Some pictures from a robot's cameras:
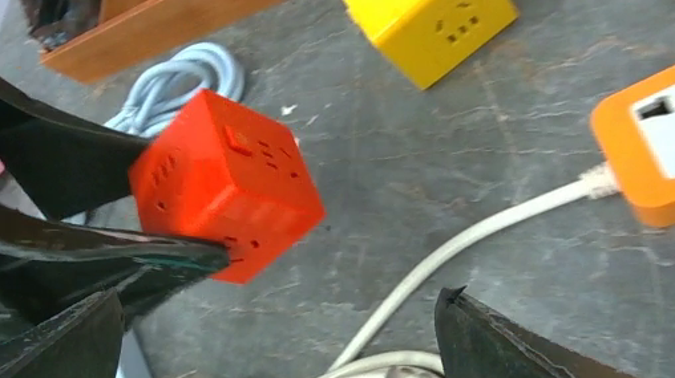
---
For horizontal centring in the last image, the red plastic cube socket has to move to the right.
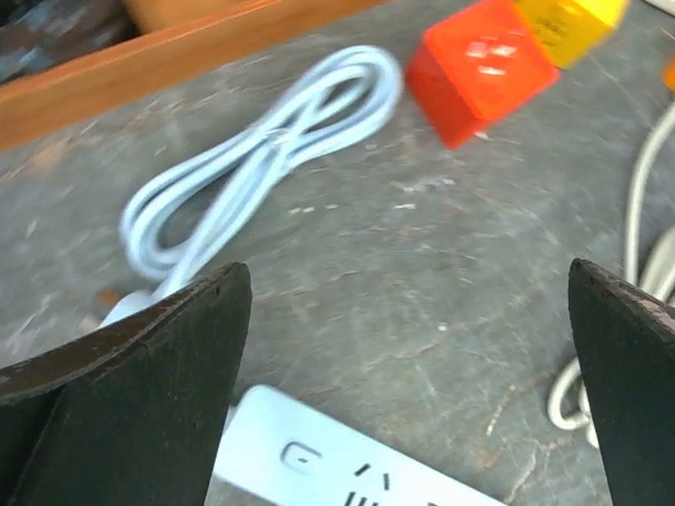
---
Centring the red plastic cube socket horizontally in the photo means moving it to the left.
